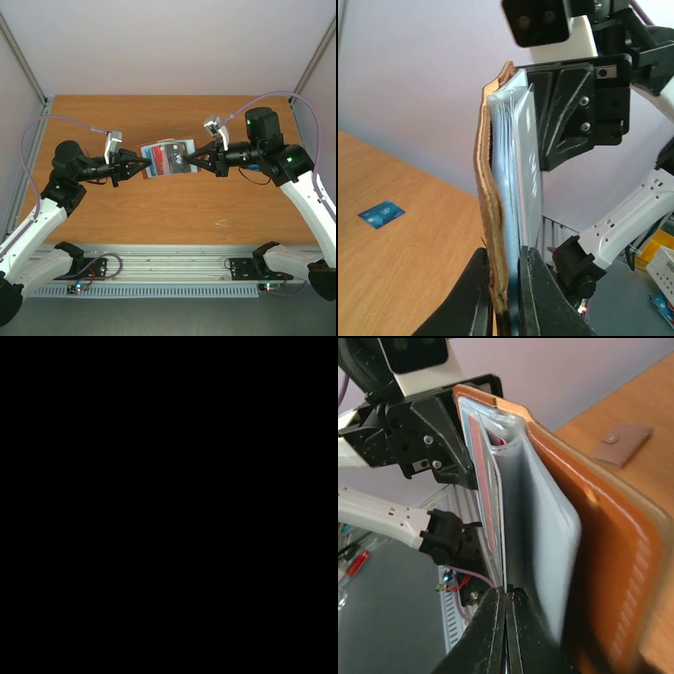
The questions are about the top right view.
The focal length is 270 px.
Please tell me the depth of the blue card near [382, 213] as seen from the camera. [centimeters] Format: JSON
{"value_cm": 57.3}
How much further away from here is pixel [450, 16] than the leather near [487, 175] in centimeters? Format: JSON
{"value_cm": 59.0}
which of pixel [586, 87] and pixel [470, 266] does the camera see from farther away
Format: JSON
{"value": "pixel [586, 87]"}
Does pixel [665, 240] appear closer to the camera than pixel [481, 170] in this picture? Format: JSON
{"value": false}
